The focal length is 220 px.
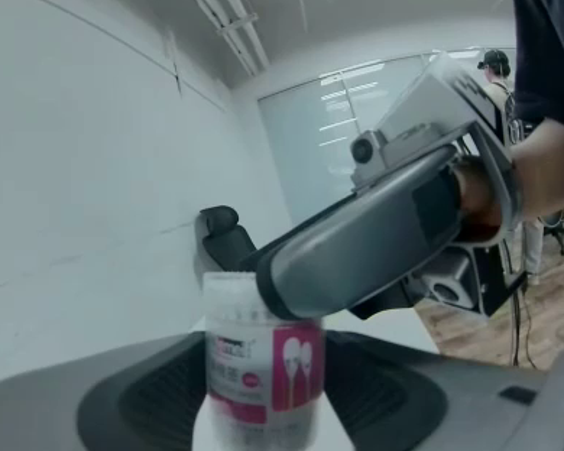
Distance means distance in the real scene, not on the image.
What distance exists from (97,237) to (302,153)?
91.58 inches

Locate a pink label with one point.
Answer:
(262,378)

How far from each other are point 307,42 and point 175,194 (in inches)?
104.22

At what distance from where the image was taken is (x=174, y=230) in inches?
39.58

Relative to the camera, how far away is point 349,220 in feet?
0.270

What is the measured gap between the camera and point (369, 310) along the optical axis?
148mm

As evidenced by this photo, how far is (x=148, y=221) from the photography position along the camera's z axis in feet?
2.797

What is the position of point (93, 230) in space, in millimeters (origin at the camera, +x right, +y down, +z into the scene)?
(-632, 16, 585)

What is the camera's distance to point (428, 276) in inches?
5.18

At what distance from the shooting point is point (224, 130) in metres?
1.986

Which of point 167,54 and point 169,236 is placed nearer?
point 169,236

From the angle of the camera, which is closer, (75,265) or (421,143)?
(421,143)

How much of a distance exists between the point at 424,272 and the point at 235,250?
1.223 metres

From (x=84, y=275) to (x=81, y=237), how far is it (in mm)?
122

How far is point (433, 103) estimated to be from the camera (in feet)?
0.368

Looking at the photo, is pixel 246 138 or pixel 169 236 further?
pixel 246 138

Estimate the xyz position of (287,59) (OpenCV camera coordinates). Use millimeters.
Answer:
(91, -2097, 2378)

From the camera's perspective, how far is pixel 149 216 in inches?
34.03
